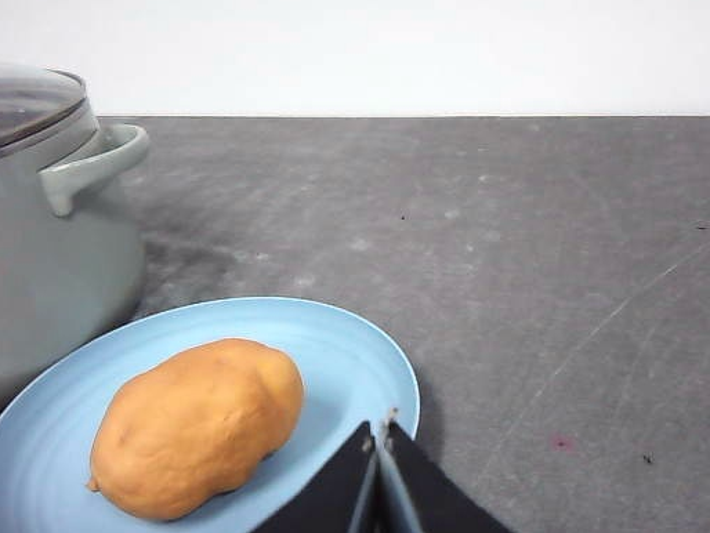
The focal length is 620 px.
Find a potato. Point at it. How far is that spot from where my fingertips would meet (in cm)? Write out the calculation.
Where the fingertips would meet: pixel (378, 437), depth ≈ 13.4 cm
Potato: pixel (198, 424), depth ≈ 24.8 cm
Ahead = object depth − fingertip depth = 24.8 − 13.4 = 11.4 cm
Right of the fingertips ≈ -7.2 cm
Down from the fingertips ≈ 1.7 cm
Straight-line distance = √(ahead² + right² + down²) = √(11.4² + (-7.2)² + 1.7²) = 13.6 cm
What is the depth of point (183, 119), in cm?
81.8
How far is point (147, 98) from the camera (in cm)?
83.9
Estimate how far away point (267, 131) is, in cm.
74.3
